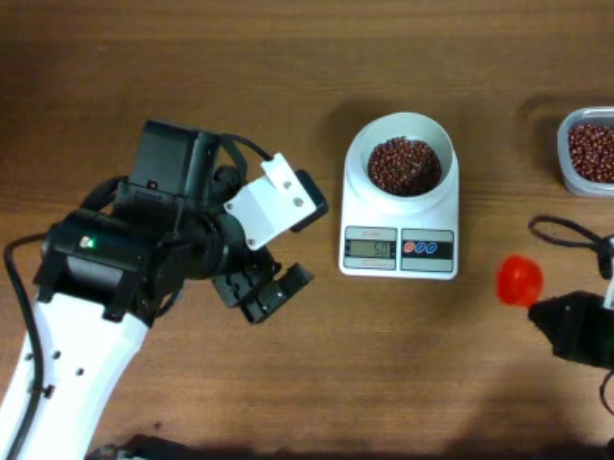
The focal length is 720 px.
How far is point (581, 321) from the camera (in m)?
0.65
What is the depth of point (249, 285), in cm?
62.2
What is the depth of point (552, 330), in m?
0.72
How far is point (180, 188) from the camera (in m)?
0.54
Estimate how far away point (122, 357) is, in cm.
47.0
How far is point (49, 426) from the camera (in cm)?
42.5
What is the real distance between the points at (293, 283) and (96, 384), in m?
0.22
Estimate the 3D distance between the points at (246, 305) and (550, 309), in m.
0.31
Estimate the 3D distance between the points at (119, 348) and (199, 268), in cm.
12.6
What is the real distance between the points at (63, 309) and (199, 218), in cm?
15.6
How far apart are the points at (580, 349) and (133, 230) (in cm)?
41.4
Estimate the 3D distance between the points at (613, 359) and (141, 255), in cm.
43.1
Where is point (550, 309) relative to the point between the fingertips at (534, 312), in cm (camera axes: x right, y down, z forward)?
1.0, -0.8, -2.5
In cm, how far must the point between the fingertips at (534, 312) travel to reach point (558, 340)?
9.1
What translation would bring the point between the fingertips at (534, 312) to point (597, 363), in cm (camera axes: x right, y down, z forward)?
3.5, 3.1, -9.2
